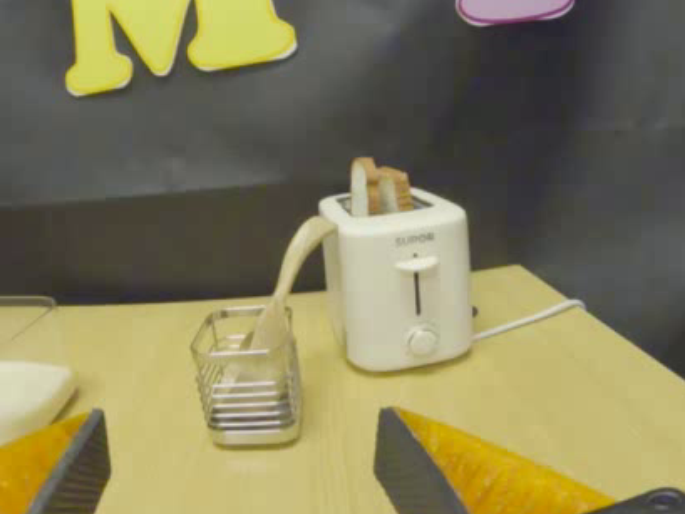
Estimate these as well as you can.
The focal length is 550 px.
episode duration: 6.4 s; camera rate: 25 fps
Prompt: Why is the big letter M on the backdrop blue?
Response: The letter M is actually yellow, not blue.

Prompt: From this vantage point, how far off is the white toaster at (404,280) (cm)? Digits only.
Response: 49

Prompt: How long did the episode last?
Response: 6.4 s

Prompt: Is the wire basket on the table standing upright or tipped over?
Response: The wire basket is standing upright.

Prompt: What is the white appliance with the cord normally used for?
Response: Toasting bread

Prompt: Please tell me the depth of the point at (297,253) as seen from the camera. (in cm) Digits only.
Response: 48

Prompt: What's the distance to pixel (682,318) from the camera position (cm)? Digits only.
Response: 70

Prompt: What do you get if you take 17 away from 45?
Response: 28

